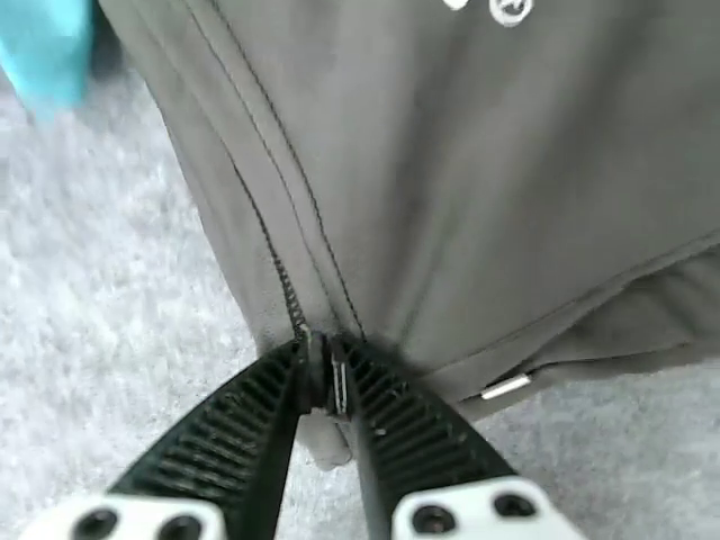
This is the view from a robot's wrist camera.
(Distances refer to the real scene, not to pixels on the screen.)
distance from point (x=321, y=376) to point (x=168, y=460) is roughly 4 centimeters
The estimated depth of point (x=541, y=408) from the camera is 18 centimeters.
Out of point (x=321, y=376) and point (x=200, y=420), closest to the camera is point (x=200, y=420).
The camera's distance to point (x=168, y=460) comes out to 9 centimeters.
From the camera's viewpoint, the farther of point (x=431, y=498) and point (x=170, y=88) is point (x=170, y=88).
